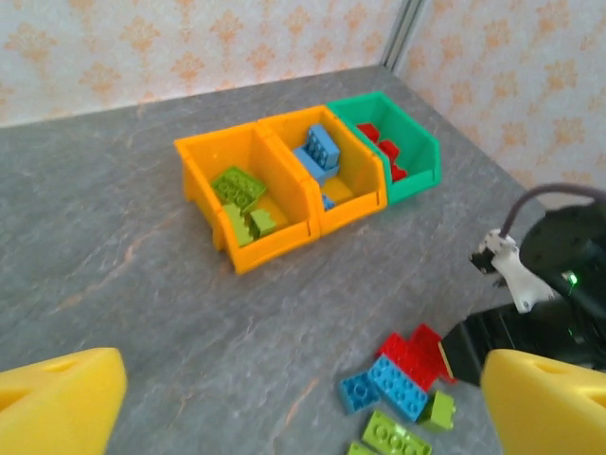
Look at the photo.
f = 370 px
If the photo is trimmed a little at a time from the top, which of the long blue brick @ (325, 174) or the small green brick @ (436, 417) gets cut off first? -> the long blue brick
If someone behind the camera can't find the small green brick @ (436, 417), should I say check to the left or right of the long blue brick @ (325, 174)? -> right
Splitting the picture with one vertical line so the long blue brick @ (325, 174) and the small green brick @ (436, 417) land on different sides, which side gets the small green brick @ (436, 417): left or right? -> right
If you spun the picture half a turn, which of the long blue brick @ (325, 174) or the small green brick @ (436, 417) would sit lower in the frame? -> the long blue brick
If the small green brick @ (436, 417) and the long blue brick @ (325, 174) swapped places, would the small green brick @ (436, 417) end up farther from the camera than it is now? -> yes
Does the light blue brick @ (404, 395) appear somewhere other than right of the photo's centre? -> no
